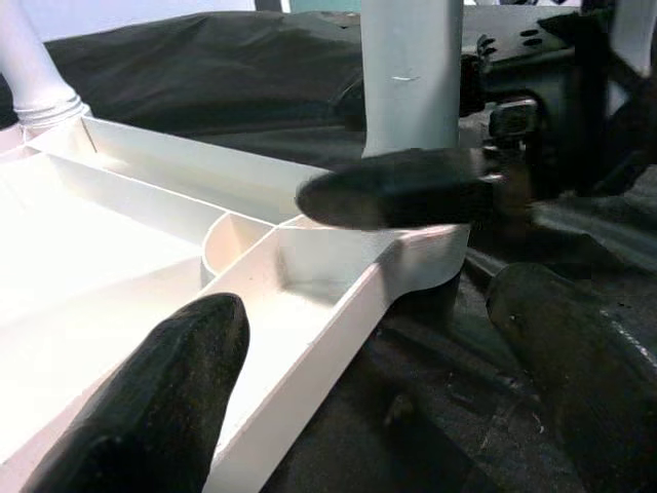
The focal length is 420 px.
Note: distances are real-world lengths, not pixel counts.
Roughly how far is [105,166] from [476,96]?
0.28 metres

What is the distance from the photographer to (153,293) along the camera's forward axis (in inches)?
6.85

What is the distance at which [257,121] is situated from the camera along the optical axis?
33.9cm

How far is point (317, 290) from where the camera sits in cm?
19.2

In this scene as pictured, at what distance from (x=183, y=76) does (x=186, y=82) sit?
1.7 cm

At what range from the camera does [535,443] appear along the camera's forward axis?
13.4 cm

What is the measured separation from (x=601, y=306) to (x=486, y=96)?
9.4cm

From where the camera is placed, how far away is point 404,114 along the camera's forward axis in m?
0.15

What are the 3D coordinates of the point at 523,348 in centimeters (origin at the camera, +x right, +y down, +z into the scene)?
(4.0, 2.2, 8.8)

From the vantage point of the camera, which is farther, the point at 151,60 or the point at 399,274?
the point at 151,60

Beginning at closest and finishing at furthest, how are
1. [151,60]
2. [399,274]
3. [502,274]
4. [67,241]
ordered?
[502,274], [399,274], [67,241], [151,60]

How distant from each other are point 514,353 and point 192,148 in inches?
8.86

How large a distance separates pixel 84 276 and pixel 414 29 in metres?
0.19

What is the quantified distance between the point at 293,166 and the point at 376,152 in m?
0.06

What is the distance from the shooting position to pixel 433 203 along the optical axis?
138 millimetres

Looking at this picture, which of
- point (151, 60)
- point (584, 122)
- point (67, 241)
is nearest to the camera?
point (584, 122)

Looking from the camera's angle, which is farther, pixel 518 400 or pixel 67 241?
pixel 67 241

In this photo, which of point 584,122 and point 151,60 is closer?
point 584,122

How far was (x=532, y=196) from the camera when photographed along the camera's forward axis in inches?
5.63

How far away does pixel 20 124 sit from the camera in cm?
31.6

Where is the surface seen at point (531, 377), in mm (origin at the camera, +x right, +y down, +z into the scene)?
(40, 27, 85)

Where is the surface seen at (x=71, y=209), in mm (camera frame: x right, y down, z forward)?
(-171, -24, 265)

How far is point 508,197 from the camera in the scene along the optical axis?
0.14m
